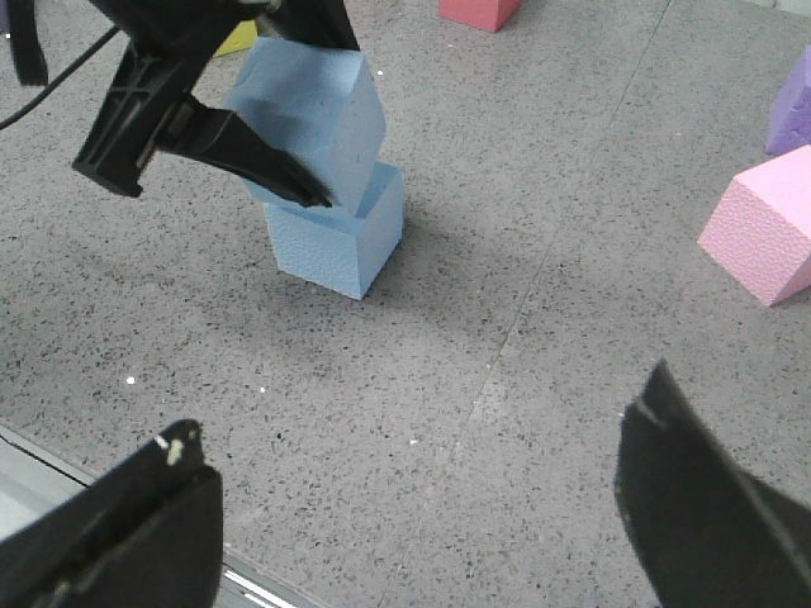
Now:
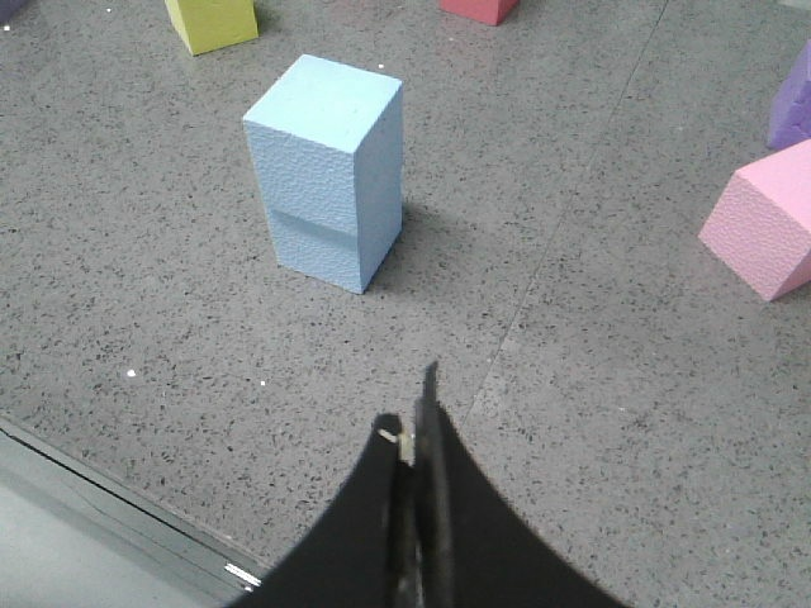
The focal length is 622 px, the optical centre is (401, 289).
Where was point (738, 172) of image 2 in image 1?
[736, 178]
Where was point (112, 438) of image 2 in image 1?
[111, 446]
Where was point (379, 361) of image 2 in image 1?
[378, 367]
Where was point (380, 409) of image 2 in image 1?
[380, 416]
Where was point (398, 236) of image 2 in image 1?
[398, 243]
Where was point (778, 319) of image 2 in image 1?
[778, 325]
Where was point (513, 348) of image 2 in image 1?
[513, 354]
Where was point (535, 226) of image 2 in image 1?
[534, 231]
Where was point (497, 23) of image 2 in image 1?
[496, 30]
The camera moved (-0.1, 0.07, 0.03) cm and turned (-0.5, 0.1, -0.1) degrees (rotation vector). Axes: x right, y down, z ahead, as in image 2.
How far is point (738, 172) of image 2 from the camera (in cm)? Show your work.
Match in image 1: (736, 178)
Lens distortion: small
Without the rotation = (736, 178) rotated by (0.5, -0.1, 0.1) degrees = (735, 173)
Parallax in x = 735 - 738 = -3 px, too small to triangulate
Depth by eye ≈ 36.5 cm
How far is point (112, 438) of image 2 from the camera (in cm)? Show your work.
Match in image 1: (111, 446)
Lens distortion: small
Without the rotation = (111, 446) rotated by (0.5, -0.1, 0.1) degrees = (110, 440)
Parallax in x = 110 - 112 = -2 px, too small to triangulate
Depth by eye ≈ 32.5 cm
